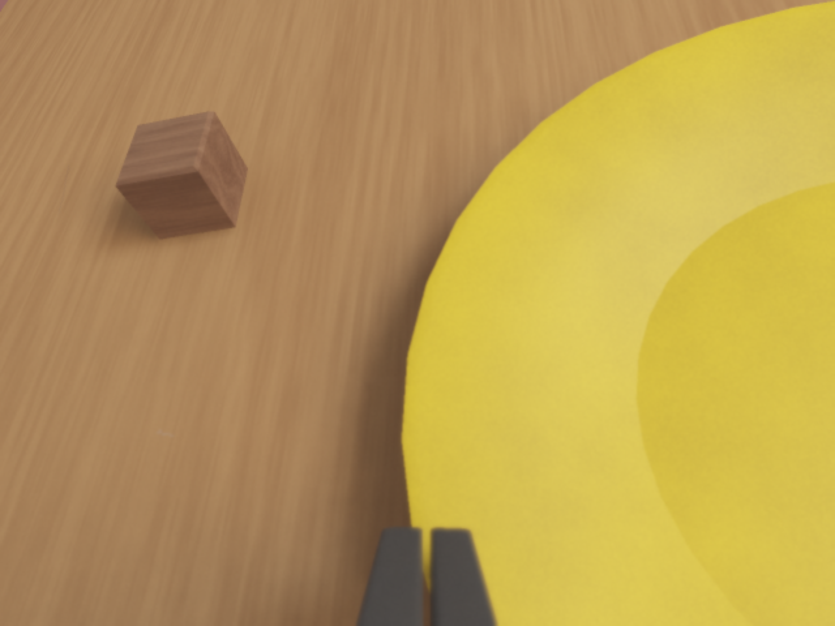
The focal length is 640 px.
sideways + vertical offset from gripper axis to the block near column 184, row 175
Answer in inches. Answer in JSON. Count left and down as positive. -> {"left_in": 2.6, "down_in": -1.5}
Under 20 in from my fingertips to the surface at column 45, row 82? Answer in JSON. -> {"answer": true}
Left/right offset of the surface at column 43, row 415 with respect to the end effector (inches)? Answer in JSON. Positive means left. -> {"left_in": 3.9}
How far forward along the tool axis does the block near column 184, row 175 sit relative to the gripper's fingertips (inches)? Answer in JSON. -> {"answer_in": 3.8}
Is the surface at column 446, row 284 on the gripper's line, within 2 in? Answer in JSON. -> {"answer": true}
